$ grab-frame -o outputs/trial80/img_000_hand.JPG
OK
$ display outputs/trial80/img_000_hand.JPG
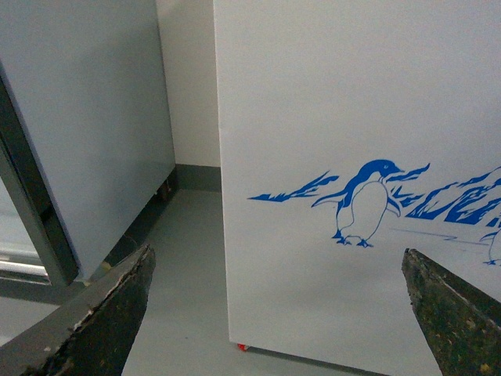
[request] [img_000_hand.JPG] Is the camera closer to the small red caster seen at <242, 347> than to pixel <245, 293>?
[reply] No.
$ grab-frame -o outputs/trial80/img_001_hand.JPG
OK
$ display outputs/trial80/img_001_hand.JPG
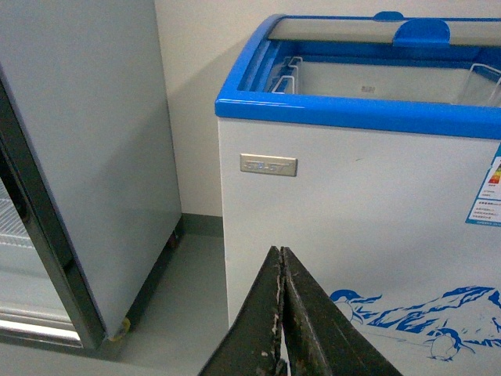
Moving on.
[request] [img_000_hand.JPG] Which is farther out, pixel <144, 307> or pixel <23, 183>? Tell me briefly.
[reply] The farther one is pixel <23, 183>.
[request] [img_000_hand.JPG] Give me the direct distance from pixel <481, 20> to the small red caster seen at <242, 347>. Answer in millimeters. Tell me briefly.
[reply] It comes to 625 millimeters.
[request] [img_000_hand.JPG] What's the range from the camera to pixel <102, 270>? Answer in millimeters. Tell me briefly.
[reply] Pixel <102, 270> sits about 748 millimeters away.
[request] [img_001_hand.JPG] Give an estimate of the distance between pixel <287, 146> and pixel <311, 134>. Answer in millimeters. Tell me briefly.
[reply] About 32 millimeters, straight-line.
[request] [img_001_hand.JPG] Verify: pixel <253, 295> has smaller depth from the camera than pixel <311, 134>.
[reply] Yes.
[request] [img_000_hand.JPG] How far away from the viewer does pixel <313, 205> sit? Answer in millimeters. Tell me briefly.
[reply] Somewhere near 406 millimeters.
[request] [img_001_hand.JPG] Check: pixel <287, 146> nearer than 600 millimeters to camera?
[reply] Yes.
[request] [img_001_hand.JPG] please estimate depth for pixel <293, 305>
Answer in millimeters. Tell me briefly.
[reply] 78 millimeters from the camera.
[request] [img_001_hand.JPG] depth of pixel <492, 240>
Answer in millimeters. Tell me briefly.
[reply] Maybe 382 millimeters.
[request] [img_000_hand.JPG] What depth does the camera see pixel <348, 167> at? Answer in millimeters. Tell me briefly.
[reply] Its depth is about 369 millimeters.
